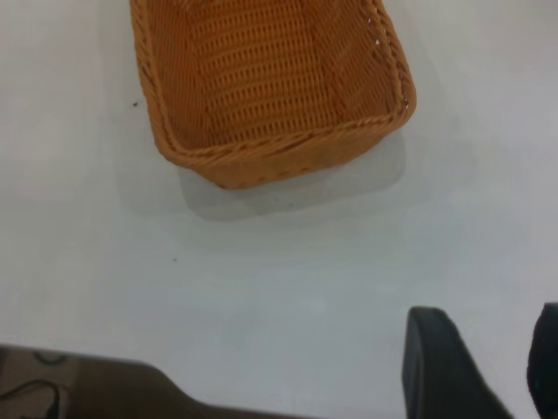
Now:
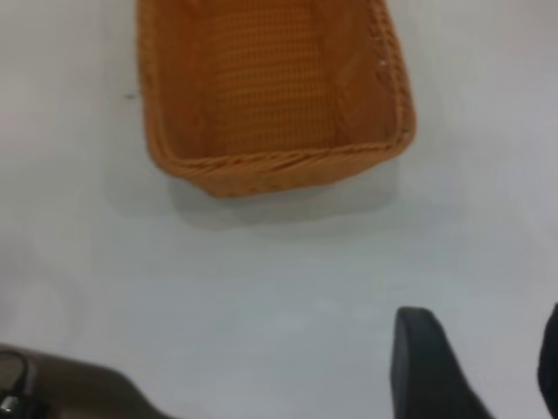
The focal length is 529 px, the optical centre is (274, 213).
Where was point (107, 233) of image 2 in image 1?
[124, 236]
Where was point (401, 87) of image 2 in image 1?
[397, 62]
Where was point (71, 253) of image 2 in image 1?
[91, 259]
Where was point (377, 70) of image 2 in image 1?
[373, 50]
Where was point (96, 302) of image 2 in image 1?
[120, 303]
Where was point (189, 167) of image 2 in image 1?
[198, 157]
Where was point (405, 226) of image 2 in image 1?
[416, 200]
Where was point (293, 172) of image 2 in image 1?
[299, 153]
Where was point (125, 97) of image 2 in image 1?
[131, 105]
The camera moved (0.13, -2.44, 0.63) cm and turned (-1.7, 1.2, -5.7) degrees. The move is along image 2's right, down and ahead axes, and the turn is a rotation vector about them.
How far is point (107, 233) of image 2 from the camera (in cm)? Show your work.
Match in image 1: (124, 236)
Lens distortion: small
With the camera's turn undone = (124, 236) rotated by (1.7, -1.2, 5.7) degrees = (111, 205)
Parallax in y = 205 - 233 = -28 px
Pixels from centre = 205 - 213 = -8 px
Depth = (focal length * move down - pixels from centre * move ahead) / parallax = (529 * (-2.44) - (-8) * 0.63) / (-28) = (-1290.76 - (-5.04)) / (-28) = -1285.72 / (-28) = 45.9 cm
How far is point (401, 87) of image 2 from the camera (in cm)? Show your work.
Match in image 1: (397, 62)
Lens distortion: small
With the camera's turn undone = (397, 62) rotated by (1.7, -1.2, 5.7) degrees = (402, 58)
Parallax in y = 58 - 87 = -29 px
Pixels from centre = 58 - 213 = -155 px
Depth = (focal length * move down - pixels from centre * move ahead) / parallax = (529 * (-2.44) - (-155) * 0.63) / (-29) = (-1290.76 - (-97.65)) / (-29) = -1193.11 / (-29) = 41.1 cm
